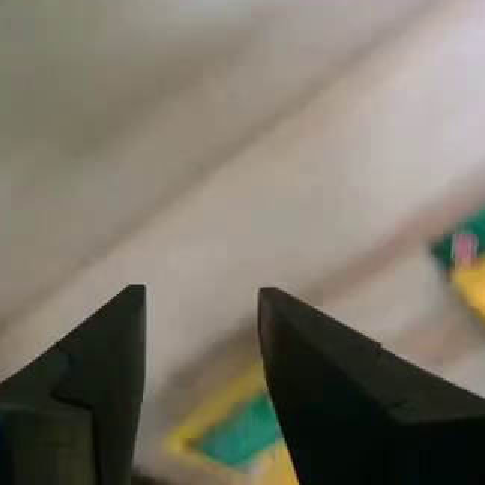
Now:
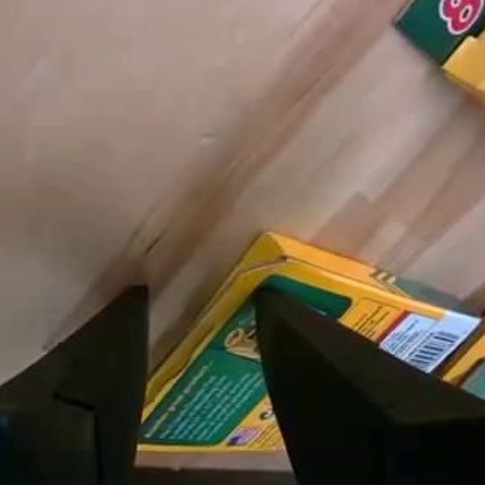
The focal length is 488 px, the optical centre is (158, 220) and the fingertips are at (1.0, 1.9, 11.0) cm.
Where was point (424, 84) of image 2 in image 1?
[434, 285]
